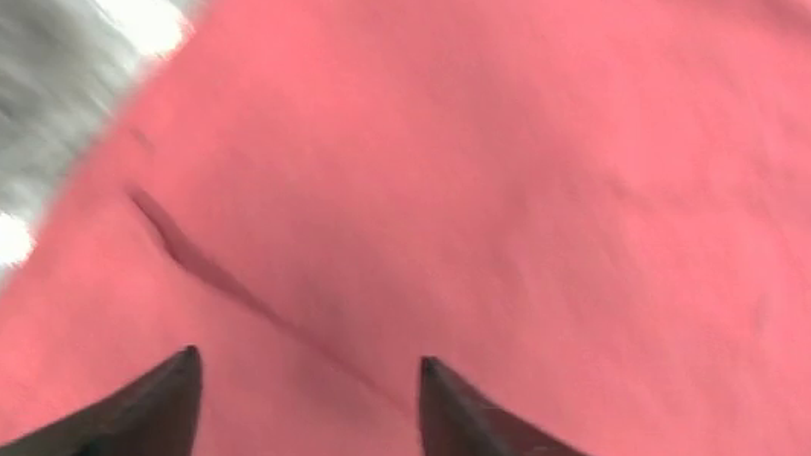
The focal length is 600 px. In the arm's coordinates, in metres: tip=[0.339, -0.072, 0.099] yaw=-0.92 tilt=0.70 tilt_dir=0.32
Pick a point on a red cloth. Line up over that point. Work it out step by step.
Red cloth: at (519, 154)
Going straight down, the gripper lands at: (259, 291)
Gap right in the picture ≈ 0.106 m
Gap up in the picture ≈ 0.053 m
Picture right, in the arm's axes = (cos(yaw), sin(yaw)) = (cos(-0.92), sin(-0.92)) = (0.606, -0.796)
Picture up, in the arm's axes = (-sin(yaw), cos(yaw)) = (0.796, 0.606)
Move = gap right · picture right + gap up · picture up = 0.106 · (0.606, -0.796) + 0.053 · (0.796, 0.606) = (0.106, -0.052) m
Target = tip + move = (0.339, -0.072) + (0.106, -0.052) = (0.445, -0.124) m
Distance to move = √(0.106² + (-0.052)²) = 0.118 m
Lined up before moving (within 0.02 m)? 0.118 ≥ 0.02, so no
